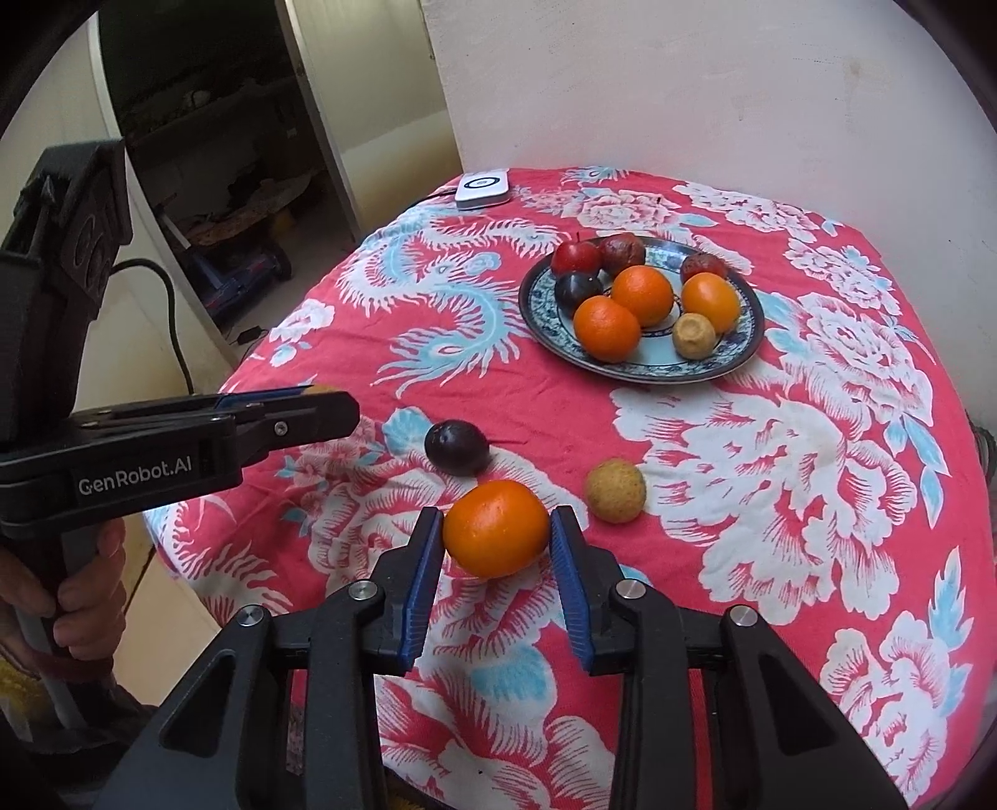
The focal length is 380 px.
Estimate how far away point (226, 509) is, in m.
0.17
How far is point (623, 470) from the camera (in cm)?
13.2
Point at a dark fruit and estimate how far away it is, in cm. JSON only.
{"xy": [458, 448], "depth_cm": 15.5}
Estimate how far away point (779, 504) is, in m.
0.13
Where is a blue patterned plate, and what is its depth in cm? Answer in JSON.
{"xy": [652, 364], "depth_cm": 18.3}
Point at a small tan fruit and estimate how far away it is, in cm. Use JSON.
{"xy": [614, 488], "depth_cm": 13.0}
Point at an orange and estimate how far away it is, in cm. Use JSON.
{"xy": [496, 529], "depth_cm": 11.0}
